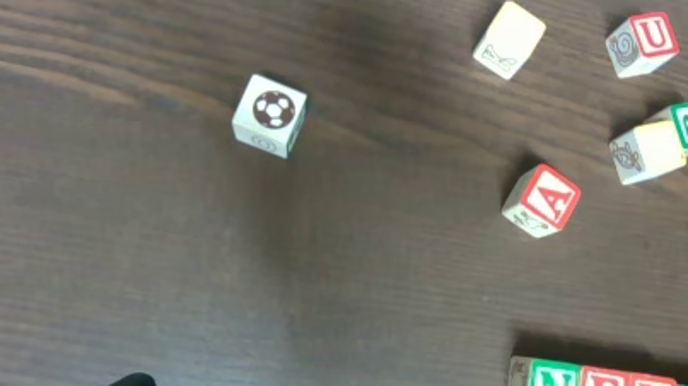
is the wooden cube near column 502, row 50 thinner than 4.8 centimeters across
Yes.
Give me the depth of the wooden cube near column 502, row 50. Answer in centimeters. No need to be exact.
About 34 centimeters from the camera.
